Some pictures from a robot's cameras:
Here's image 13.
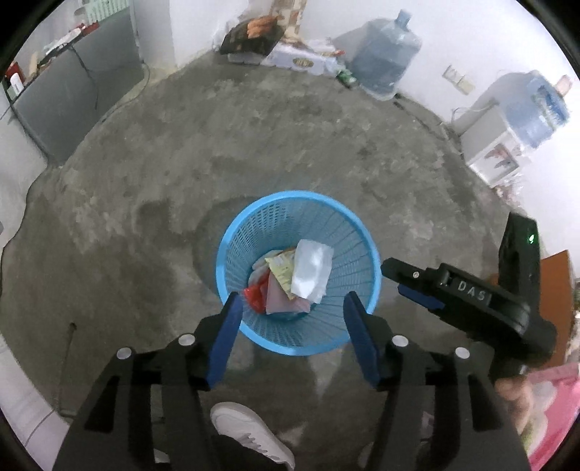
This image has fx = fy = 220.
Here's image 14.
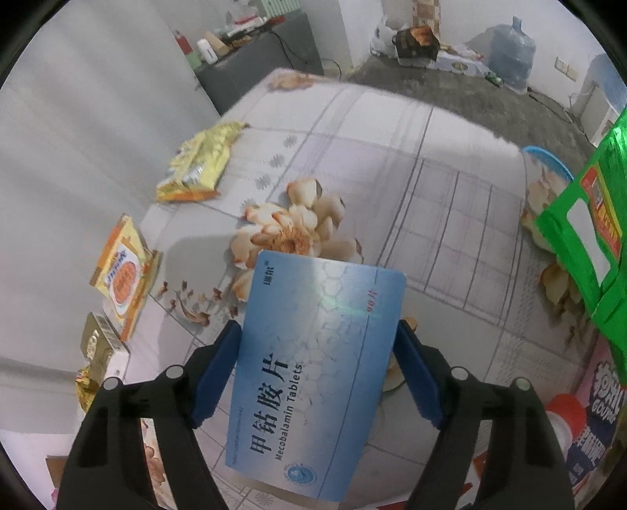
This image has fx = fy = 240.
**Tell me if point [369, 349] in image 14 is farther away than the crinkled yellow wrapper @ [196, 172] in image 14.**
no

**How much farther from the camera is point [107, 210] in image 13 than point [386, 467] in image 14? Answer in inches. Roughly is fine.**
15 inches

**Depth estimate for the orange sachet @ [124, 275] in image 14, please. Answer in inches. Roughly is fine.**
approximately 7 inches

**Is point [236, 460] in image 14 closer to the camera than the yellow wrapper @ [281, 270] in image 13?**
yes

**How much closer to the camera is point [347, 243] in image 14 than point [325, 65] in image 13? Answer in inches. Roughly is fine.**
24 inches

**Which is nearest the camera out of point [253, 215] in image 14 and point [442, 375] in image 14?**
point [442, 375] in image 14

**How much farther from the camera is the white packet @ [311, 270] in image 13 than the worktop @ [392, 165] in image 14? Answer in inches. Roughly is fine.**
12 inches

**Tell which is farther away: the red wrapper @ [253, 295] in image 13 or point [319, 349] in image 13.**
the red wrapper @ [253, 295] in image 13

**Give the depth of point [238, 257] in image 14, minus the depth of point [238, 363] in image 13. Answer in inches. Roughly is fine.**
-12 inches

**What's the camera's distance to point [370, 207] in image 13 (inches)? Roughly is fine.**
approximately 25 inches

